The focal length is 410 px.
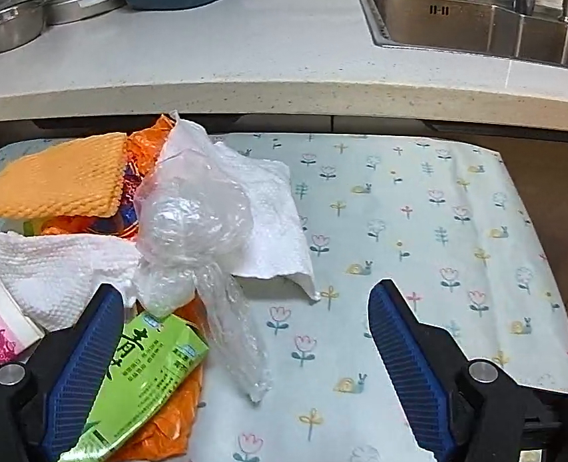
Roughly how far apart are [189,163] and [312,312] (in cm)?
13.6

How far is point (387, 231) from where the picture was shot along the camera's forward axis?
1.144 feet

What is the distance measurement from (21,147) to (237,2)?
462 millimetres

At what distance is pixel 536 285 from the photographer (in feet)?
0.955

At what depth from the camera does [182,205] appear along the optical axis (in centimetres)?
22.6

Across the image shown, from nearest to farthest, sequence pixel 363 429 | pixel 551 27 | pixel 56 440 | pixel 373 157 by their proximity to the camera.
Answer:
pixel 56 440
pixel 363 429
pixel 373 157
pixel 551 27

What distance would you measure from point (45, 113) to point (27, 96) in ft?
0.118

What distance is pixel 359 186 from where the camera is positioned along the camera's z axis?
39.2cm

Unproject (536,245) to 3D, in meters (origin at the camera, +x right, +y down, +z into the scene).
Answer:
(0.228, 0.019, 0.323)

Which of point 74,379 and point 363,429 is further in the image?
point 363,429

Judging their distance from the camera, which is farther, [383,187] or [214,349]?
[383,187]

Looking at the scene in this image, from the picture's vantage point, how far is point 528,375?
240mm

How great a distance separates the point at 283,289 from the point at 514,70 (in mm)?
404

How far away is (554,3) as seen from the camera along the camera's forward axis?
2.327ft

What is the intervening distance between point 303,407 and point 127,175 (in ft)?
0.642

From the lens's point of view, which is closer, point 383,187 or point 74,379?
point 74,379

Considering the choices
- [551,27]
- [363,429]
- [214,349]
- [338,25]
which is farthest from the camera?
[551,27]

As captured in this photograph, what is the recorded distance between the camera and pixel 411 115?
43.0cm

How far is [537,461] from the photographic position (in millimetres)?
195

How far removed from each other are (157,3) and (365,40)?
1.357ft

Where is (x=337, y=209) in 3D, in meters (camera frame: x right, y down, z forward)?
(0.048, -0.019, 0.371)

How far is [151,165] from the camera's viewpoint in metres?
0.271

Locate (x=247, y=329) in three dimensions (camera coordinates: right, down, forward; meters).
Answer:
(-0.022, 0.062, 0.254)
